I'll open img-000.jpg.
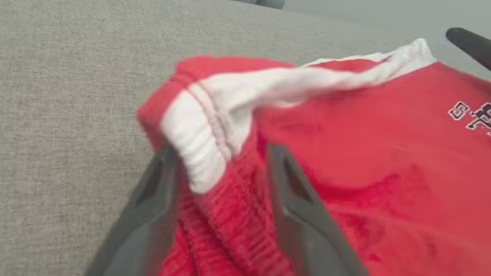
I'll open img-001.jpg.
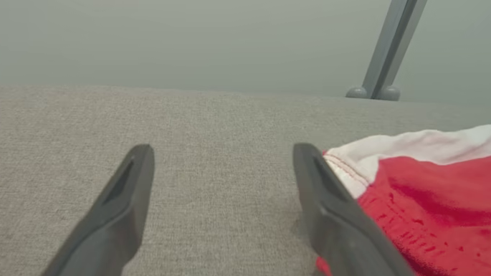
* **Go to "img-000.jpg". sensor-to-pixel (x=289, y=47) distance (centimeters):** 27.2
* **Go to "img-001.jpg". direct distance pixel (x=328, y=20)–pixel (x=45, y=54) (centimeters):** 48.5
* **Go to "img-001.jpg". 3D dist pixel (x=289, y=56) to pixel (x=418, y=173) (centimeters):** 48.3
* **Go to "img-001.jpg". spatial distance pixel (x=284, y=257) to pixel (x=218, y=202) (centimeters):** 5.0
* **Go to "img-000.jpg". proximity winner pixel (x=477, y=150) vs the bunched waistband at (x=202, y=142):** bunched waistband at (x=202, y=142)
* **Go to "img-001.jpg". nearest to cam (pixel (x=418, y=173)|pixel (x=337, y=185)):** pixel (x=337, y=185)
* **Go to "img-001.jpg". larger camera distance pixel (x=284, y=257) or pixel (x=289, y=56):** pixel (x=289, y=56)
